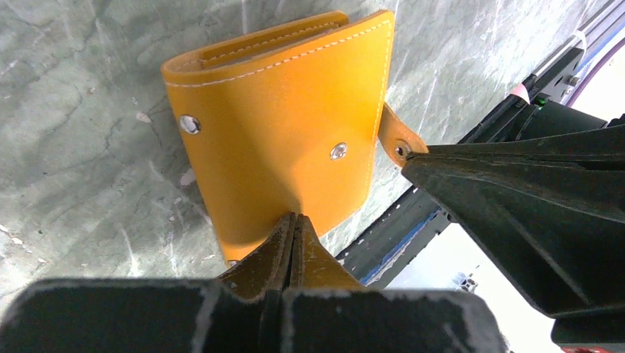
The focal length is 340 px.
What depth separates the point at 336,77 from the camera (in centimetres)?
11.8

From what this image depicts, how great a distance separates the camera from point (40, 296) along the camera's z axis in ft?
0.108

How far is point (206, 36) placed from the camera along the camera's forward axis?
0.102 m

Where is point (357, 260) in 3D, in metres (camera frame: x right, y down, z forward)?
(0.035, 0.066, 0.266)

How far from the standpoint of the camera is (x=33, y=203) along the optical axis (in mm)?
94

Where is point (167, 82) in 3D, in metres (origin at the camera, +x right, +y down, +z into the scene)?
(-0.040, -0.026, 0.095)

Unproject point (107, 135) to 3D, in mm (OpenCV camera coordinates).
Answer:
(-59, -12, 97)

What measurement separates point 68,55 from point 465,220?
0.145 meters

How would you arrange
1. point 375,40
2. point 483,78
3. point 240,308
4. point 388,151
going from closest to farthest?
point 240,308 < point 375,40 < point 388,151 < point 483,78

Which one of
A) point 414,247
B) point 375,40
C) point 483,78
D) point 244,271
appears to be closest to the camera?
point 244,271

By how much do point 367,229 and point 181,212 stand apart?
15.6 cm

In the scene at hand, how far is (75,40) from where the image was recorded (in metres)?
0.082

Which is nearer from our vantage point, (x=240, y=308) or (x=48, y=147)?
(x=240, y=308)

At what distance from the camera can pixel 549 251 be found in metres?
0.116

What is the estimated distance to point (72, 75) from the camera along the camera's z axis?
3.33 inches

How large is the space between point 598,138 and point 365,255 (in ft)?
0.614

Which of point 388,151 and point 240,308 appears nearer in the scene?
point 240,308

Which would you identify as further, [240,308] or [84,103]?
[84,103]

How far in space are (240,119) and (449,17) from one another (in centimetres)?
13.7

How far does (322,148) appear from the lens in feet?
0.442

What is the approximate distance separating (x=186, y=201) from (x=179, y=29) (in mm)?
61

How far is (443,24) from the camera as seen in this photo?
179 mm
